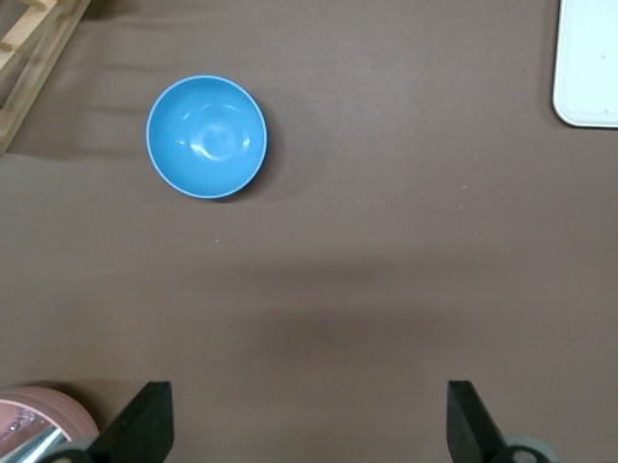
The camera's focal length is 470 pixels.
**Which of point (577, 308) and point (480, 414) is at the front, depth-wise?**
point (480, 414)

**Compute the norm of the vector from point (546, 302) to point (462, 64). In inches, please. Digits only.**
12.1

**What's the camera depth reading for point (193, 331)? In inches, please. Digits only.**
23.8

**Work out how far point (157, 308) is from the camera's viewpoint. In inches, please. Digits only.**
23.8

